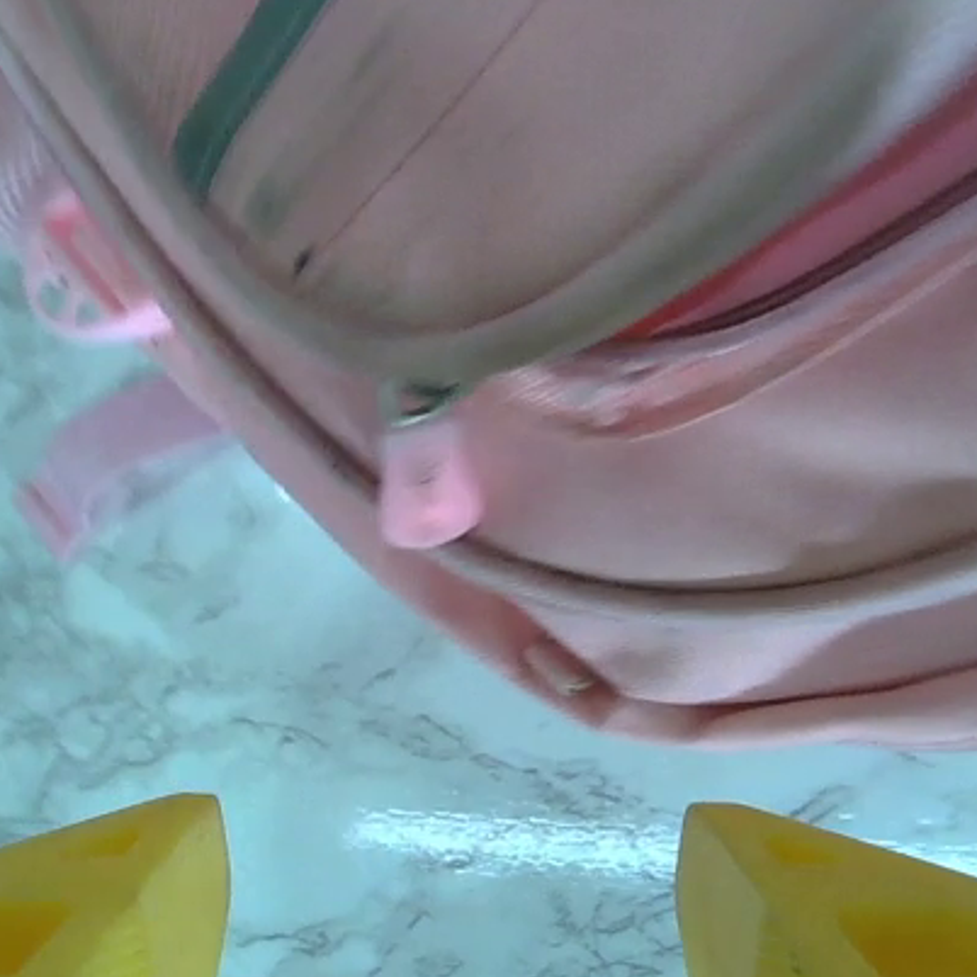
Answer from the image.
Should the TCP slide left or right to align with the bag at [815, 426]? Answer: right
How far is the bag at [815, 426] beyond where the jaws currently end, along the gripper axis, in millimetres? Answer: 35
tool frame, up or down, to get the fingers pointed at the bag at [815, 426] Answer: up
